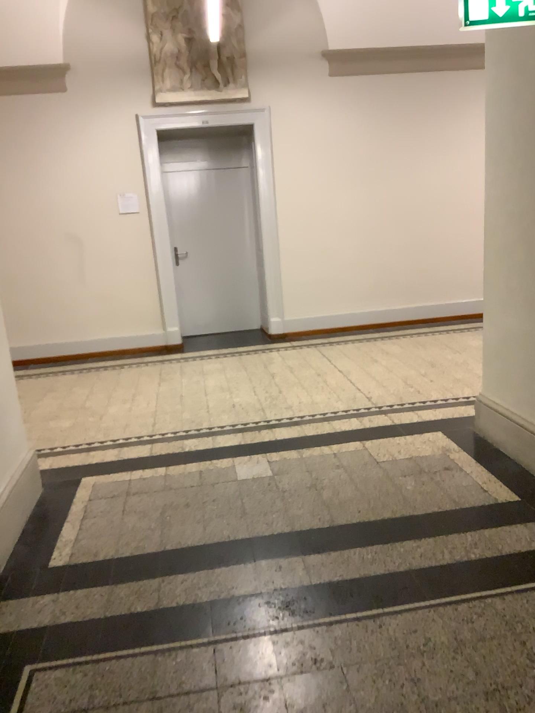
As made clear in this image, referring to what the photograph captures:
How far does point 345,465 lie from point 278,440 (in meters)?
0.60

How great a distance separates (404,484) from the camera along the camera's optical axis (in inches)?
122

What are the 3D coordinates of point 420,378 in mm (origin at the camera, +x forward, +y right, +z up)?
(4883, 1271, -248)

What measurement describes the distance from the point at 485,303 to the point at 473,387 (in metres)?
1.35

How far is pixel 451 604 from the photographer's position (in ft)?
7.14

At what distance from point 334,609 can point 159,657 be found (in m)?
0.65

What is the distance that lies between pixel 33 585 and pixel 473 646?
5.67ft

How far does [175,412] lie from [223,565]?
6.95 ft

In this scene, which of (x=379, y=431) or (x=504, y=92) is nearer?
(x=504, y=92)

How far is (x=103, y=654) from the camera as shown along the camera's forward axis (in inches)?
80.4

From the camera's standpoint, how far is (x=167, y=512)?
9.85 feet

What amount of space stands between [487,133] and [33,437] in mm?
3491

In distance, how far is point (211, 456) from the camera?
3680 millimetres

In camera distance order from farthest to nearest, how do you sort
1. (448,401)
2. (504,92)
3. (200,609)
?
(448,401) → (504,92) → (200,609)

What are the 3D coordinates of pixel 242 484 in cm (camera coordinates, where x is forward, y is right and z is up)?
(326, -13, -75)

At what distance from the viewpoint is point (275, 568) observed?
247cm

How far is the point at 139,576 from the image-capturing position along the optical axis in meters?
2.48

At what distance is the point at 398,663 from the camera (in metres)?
1.93

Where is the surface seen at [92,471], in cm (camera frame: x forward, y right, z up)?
(357, -105, -73)

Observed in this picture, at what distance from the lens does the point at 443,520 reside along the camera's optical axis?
2.74 meters

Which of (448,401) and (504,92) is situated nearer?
(504,92)

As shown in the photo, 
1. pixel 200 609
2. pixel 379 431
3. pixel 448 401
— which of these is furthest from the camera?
pixel 448 401
